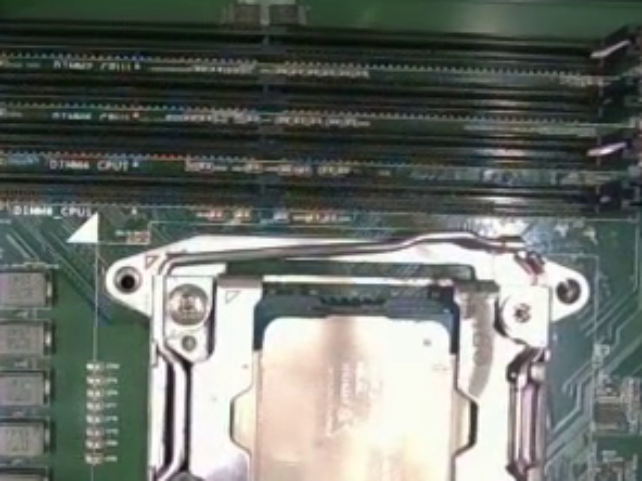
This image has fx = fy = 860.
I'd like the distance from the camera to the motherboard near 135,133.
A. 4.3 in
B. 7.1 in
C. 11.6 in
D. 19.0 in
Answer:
B. 7.1 in
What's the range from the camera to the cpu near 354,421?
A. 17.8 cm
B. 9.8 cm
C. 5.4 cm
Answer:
A. 17.8 cm
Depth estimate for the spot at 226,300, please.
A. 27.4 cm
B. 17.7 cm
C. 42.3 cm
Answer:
B. 17.7 cm
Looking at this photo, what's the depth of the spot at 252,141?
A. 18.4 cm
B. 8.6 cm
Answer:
A. 18.4 cm
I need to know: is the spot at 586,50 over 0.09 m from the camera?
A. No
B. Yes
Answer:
B. Yes
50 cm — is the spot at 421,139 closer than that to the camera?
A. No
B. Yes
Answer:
B. Yes
